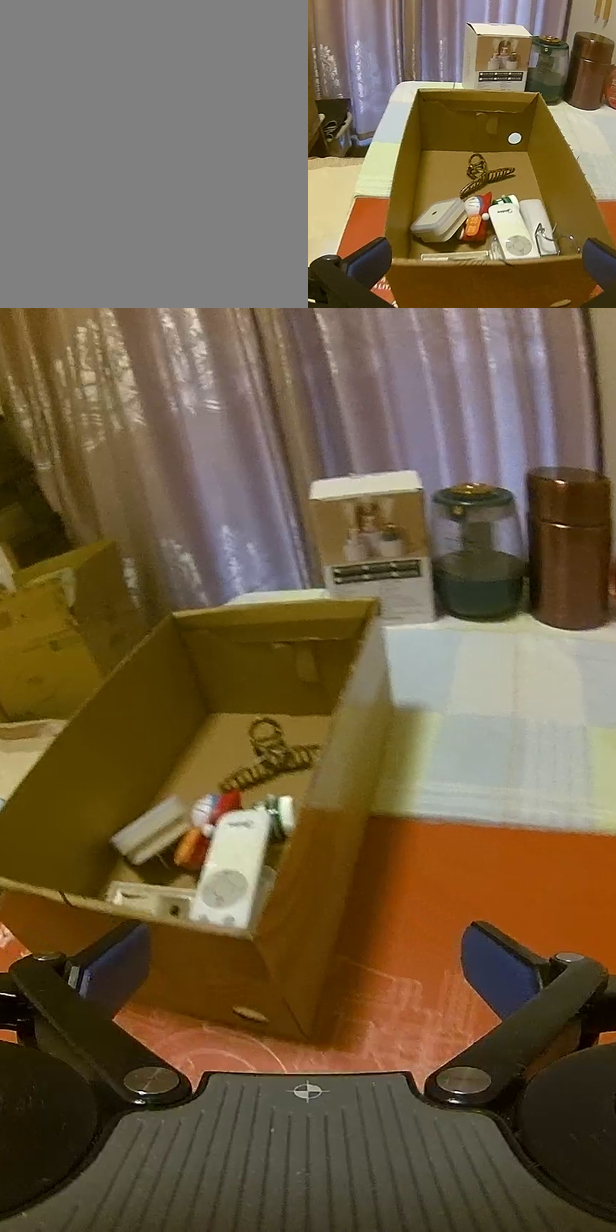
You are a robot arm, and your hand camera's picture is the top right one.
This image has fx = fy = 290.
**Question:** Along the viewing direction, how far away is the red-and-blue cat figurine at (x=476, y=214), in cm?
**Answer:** about 38.7 cm

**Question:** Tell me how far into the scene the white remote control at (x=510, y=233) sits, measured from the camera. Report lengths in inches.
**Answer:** about 14.1 in

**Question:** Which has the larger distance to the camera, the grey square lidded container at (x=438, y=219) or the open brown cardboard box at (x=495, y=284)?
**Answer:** the grey square lidded container

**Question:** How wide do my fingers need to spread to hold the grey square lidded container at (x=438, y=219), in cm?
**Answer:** about 7.5 cm

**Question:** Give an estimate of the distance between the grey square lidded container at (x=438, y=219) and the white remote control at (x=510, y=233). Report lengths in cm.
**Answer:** about 9.0 cm

